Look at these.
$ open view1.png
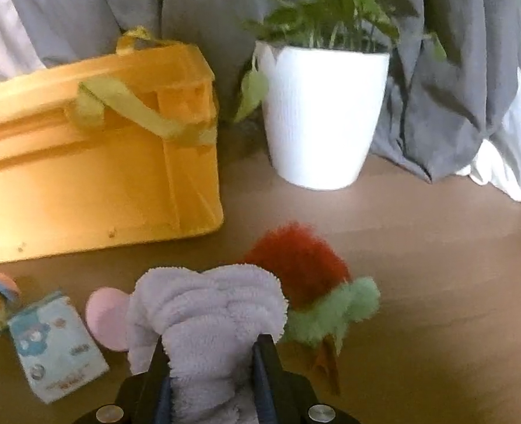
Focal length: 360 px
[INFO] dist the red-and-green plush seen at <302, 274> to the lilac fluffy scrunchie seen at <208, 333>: 12.3 cm
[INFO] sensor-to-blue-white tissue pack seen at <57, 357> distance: 18.2 cm
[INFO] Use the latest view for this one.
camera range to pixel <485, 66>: 32.5 cm
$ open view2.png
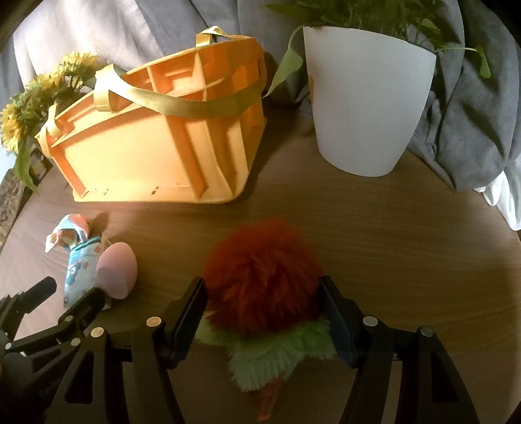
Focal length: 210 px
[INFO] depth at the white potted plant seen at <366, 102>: 14.5 cm
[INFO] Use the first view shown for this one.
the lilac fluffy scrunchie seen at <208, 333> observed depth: 10.7 cm
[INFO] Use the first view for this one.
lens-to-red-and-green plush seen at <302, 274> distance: 22.3 cm
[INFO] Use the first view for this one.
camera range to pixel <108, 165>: 26.1 cm
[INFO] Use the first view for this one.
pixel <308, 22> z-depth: 29.9 cm
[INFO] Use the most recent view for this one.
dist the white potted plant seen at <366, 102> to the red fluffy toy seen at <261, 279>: 16.3 cm
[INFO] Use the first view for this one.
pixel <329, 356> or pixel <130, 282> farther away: Pixel <130, 282>
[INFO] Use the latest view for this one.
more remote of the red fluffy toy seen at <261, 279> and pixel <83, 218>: Pixel <83, 218>
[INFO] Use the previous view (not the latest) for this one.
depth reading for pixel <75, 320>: 20.7 cm
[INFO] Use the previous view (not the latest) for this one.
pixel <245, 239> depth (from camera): 32.1 cm
